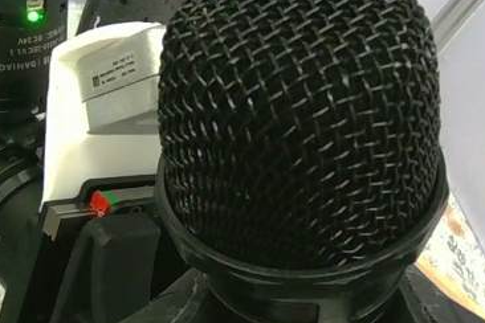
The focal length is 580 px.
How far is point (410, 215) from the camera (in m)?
0.089
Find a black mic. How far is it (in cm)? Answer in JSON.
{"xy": [304, 174], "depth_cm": 7.9}
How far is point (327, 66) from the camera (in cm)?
7.6
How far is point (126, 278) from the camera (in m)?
0.171
